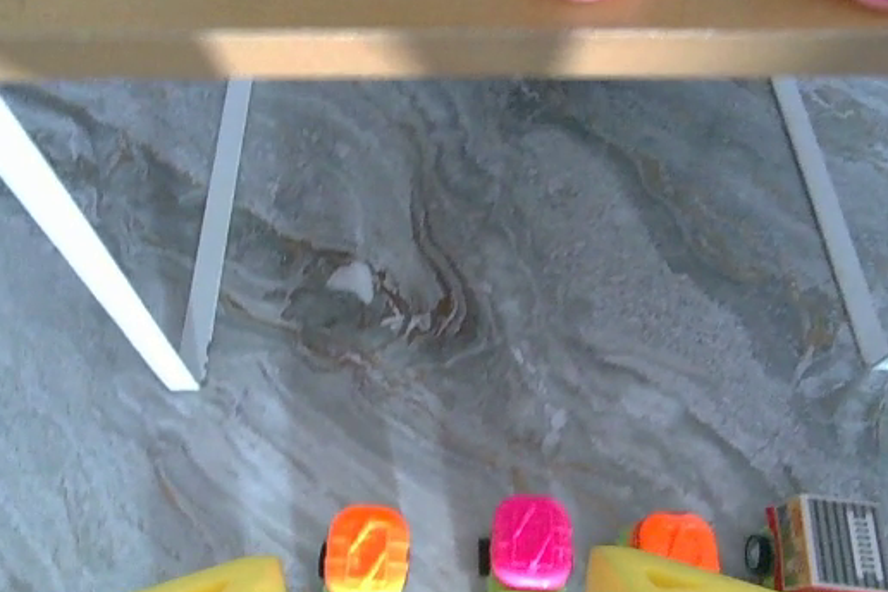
Question: To move the view from the brown-topped truck located at <821, 549> over to the orange-topped truck located at <363, 591>, should the frame pan left or right?
(1) right (2) left
Answer: (2)

Question: With the camera turned upside down around its lens axis, which side of the magenta-topped truck located at <530, 587> would the brown-topped truck located at <821, 549> be on, right or left?
(1) right (2) left
Answer: (2)

Question: When swapping the orange-topped truck located at <363, 591> and the magenta-topped truck located at <530, 587>, which object travels toward the left of the frame: the magenta-topped truck located at <530, 587> or the orange-topped truck located at <363, 591>?
(1) the orange-topped truck (2) the magenta-topped truck
Answer: (2)

